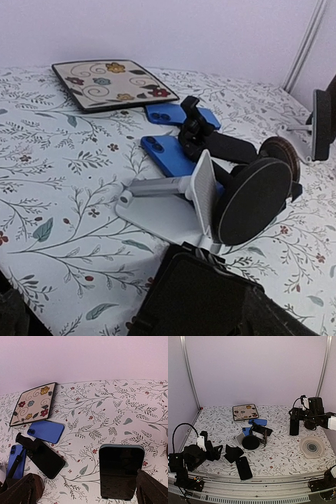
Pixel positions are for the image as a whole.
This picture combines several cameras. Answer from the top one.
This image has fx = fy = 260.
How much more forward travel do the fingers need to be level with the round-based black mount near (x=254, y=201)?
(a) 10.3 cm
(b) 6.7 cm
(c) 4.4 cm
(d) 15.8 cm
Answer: d
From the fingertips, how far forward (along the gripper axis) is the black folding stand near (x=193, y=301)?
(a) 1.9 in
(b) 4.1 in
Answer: a
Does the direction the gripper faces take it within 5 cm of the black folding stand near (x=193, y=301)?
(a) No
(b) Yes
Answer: a
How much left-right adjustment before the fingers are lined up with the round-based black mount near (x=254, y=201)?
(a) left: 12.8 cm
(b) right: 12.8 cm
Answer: b
